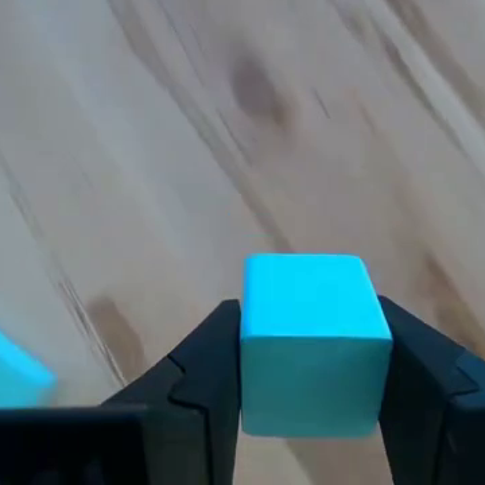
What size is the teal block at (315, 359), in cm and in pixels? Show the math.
Real span ≈ 4.0 cm
Endpoints: (314, 436), (318, 254)
Apparent span = sqrt((318 - 314)^2 + (436 - 254)^2) = 182 px
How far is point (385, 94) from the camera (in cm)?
17.7
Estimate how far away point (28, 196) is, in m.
0.19
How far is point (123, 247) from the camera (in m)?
0.18
